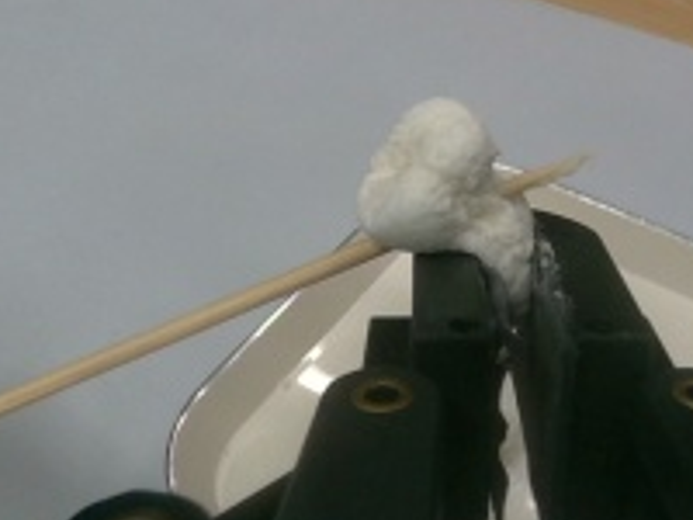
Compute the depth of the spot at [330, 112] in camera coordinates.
about 313 millimetres

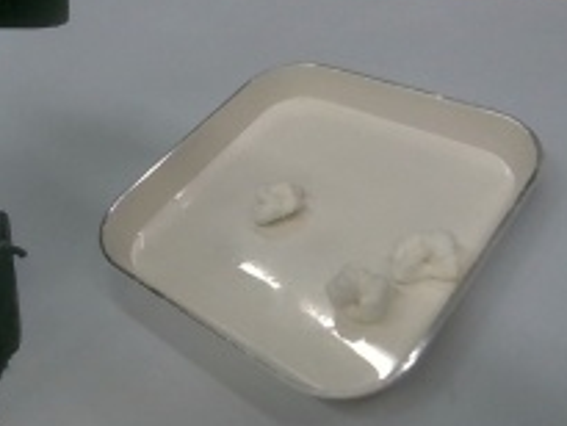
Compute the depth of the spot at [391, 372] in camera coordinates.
about 209 millimetres

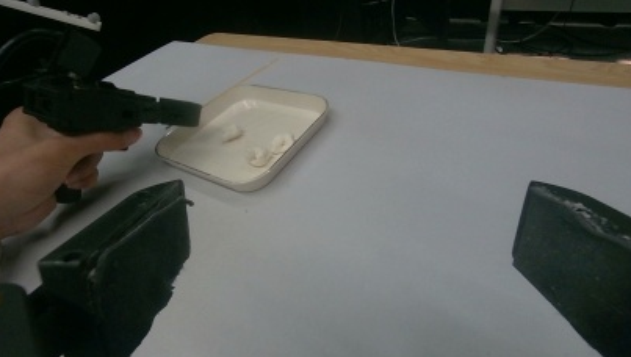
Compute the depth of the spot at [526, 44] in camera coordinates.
about 1656 millimetres

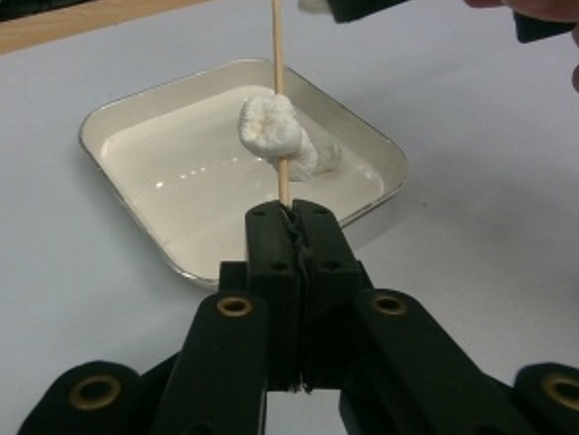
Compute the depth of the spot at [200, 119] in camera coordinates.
about 280 millimetres

